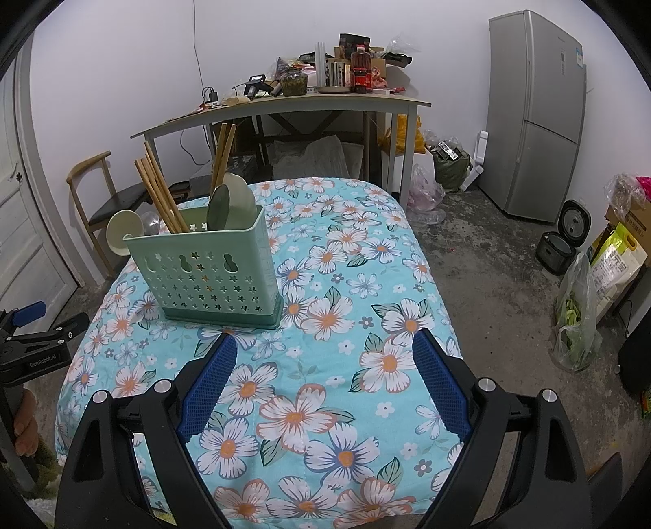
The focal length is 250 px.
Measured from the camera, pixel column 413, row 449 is 0.18 metres away.
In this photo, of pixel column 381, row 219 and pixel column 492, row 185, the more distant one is pixel column 492, row 185.
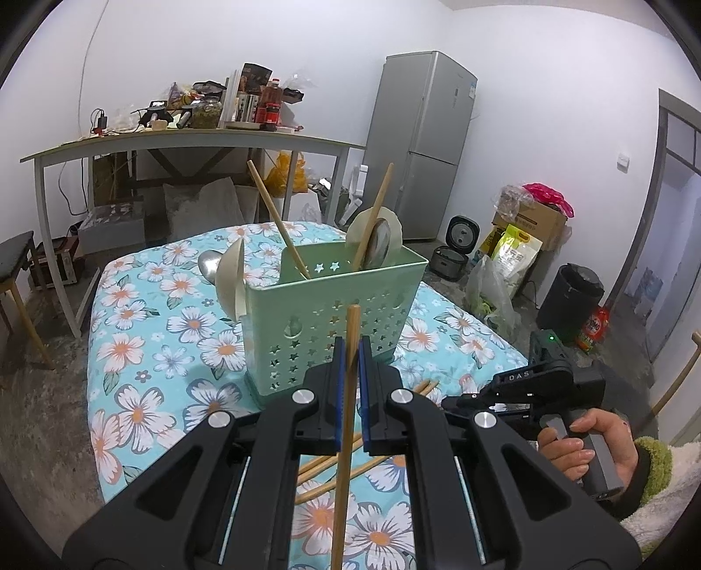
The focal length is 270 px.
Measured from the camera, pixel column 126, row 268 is 0.35 metres away.
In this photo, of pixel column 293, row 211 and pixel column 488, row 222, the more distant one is pixel column 488, row 222.
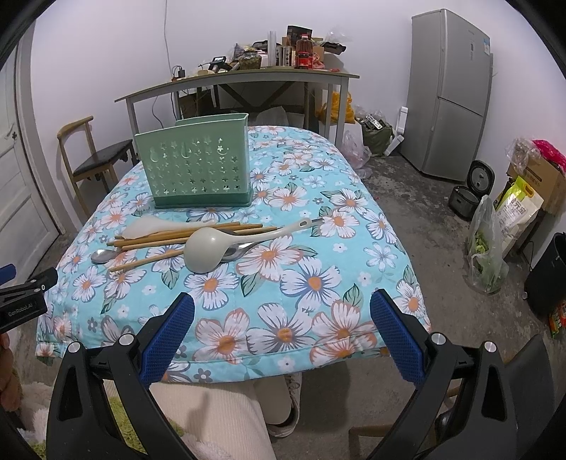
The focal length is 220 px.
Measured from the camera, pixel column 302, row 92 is 1.62 metres away.
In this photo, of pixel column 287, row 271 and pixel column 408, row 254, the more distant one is pixel column 408, row 254.
